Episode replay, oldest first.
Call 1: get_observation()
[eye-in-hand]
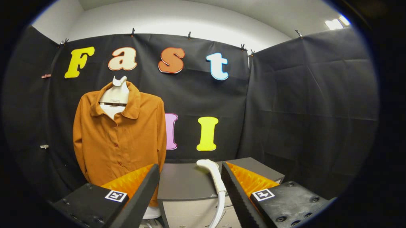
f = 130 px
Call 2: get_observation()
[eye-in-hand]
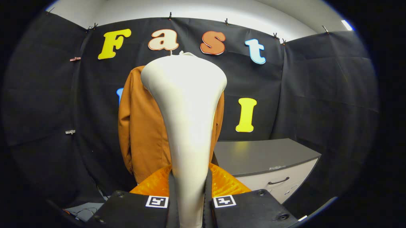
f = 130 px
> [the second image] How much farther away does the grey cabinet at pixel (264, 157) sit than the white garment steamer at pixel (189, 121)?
The grey cabinet at pixel (264, 157) is farther by 388 millimetres.
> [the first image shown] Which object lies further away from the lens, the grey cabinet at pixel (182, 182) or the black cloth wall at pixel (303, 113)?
The black cloth wall is the more distant one.
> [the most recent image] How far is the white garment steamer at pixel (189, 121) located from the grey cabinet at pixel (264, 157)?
~521 millimetres
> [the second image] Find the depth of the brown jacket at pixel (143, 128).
485 millimetres, roughly.
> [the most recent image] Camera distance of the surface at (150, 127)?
It's roughly 492 millimetres from the lens.
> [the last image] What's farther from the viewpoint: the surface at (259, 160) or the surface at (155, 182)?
The more distant is the surface at (259, 160).
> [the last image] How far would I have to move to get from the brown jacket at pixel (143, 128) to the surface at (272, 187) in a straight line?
Around 611 millimetres, point to point.
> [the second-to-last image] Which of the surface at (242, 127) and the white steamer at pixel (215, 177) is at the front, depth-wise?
The white steamer at pixel (215, 177) sits closer.
